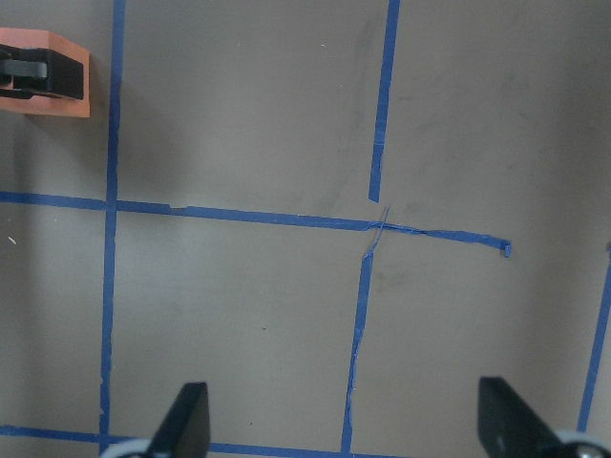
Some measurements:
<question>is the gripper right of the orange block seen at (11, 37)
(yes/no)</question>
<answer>Yes</answer>
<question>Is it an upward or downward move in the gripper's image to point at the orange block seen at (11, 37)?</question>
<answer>Up</answer>
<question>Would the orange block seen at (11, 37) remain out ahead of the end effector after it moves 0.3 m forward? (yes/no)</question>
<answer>No</answer>
